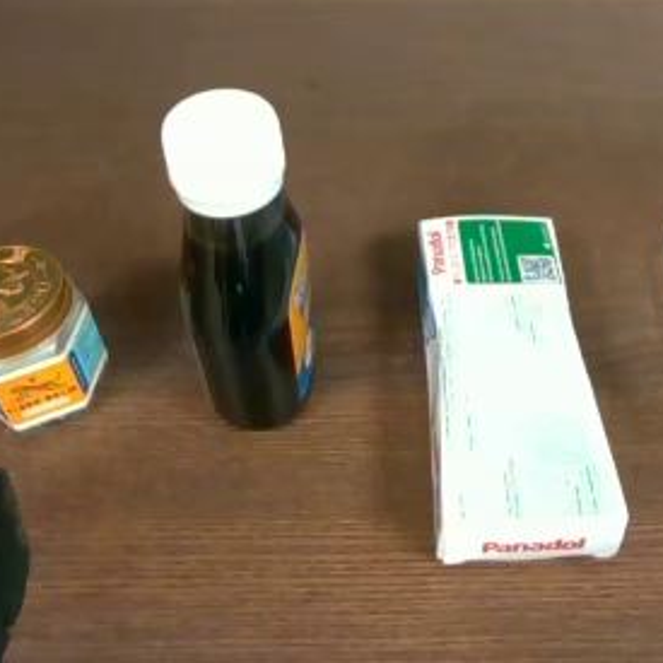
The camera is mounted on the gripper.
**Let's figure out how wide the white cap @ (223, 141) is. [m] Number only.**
0.028

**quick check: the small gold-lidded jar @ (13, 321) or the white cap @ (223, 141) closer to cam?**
white cap

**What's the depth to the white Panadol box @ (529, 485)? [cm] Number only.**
22.0

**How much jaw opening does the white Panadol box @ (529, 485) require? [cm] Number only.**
4.9

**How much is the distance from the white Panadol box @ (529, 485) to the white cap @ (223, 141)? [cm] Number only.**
12.6

